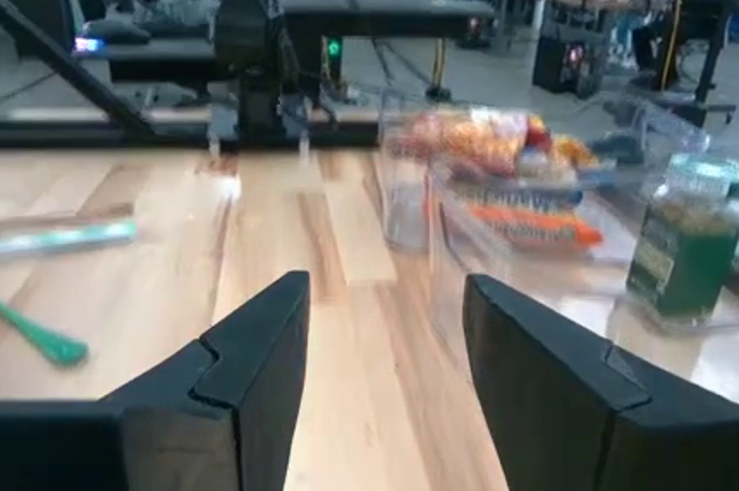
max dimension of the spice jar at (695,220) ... 10.1 cm.
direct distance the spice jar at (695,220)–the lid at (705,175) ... 2.6 cm.
